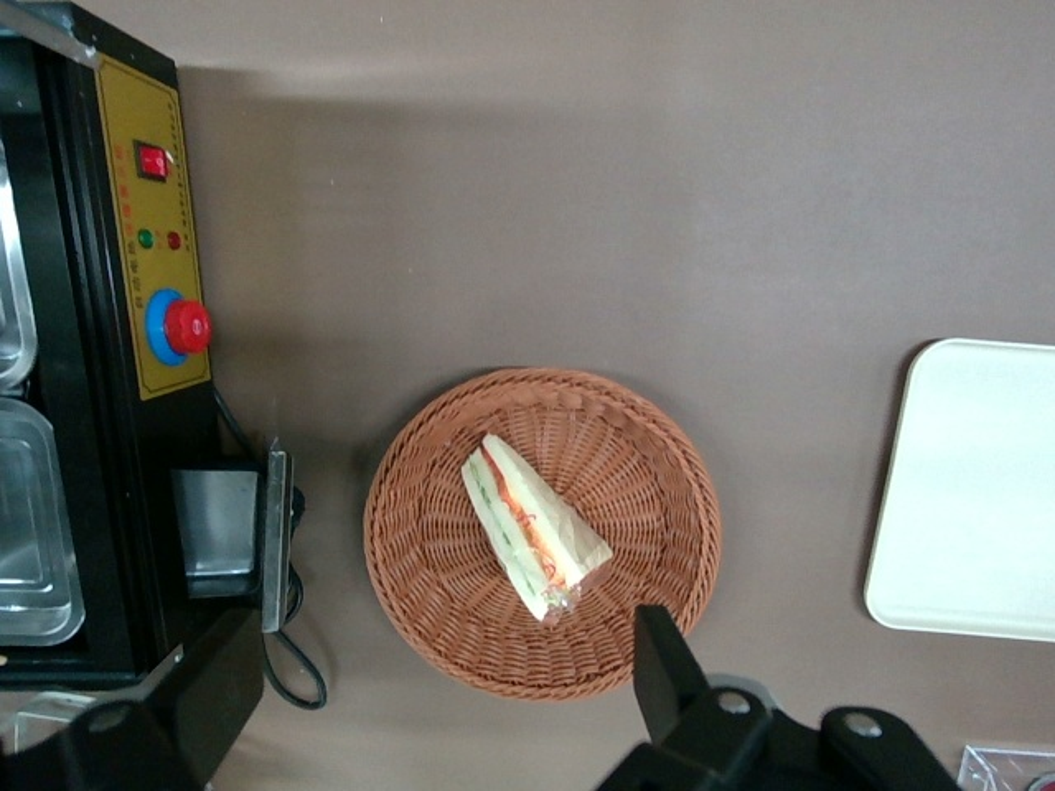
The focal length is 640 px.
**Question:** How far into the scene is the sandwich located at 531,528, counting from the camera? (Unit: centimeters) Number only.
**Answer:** 48.2

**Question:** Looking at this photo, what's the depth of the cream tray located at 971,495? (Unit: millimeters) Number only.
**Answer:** 560

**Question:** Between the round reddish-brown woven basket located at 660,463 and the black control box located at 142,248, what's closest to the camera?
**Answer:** black control box

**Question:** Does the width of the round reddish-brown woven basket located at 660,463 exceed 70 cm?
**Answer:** No

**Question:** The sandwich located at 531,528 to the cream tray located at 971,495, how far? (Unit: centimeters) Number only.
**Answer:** 39.6

